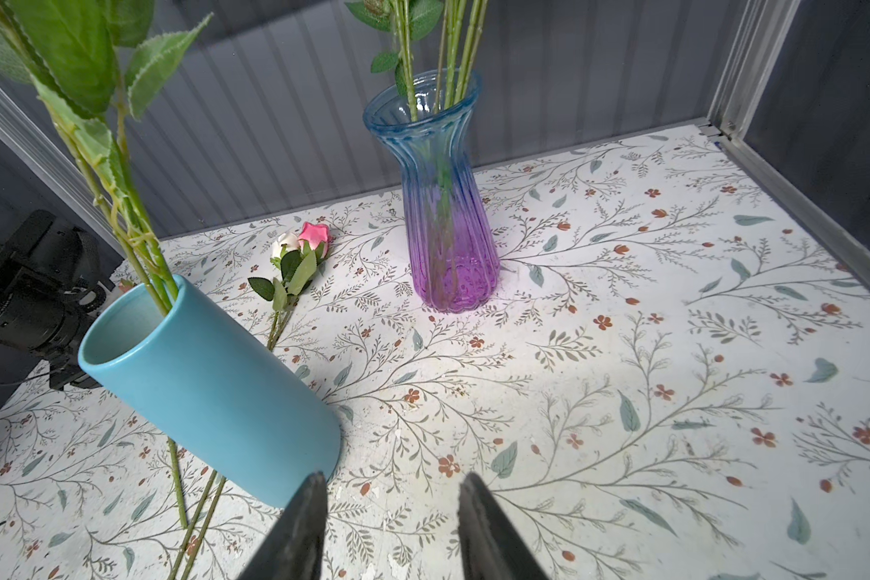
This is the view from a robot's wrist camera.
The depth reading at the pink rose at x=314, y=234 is 54.0 cm.
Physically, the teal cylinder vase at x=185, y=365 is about 21.6 cm in length.
